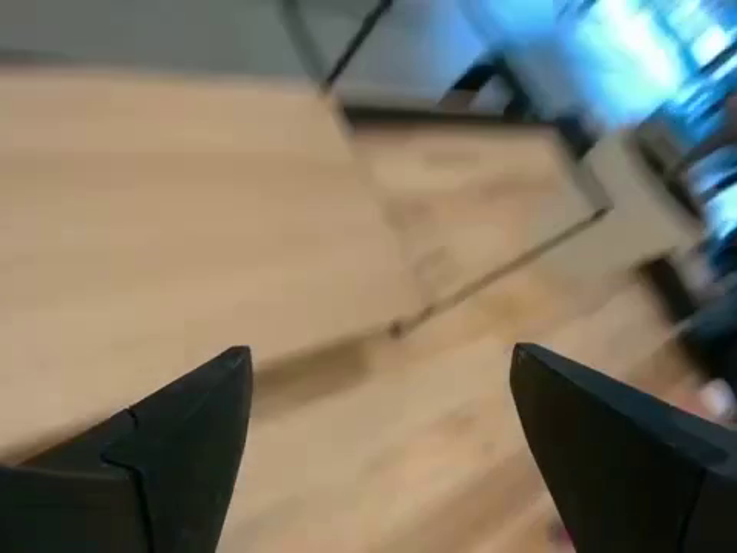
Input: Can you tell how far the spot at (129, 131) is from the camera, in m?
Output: Approximately 0.291 meters.
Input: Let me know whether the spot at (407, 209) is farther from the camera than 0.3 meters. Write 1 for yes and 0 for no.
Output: 1
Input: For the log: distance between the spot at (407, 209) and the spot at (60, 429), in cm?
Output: Somewhere around 34.2 centimeters.
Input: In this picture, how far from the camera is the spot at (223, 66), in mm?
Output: That's 1450 millimeters.
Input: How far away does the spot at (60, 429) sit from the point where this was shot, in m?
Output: The spot at (60, 429) sits about 0.208 meters away.
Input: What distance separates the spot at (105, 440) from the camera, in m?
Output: About 0.063 meters.
